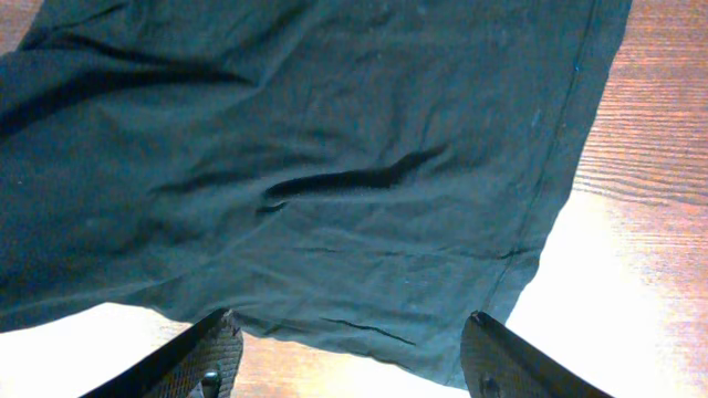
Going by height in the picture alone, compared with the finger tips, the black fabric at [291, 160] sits higher.
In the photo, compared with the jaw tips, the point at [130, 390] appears lower.
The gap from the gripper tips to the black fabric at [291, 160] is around 168 mm.
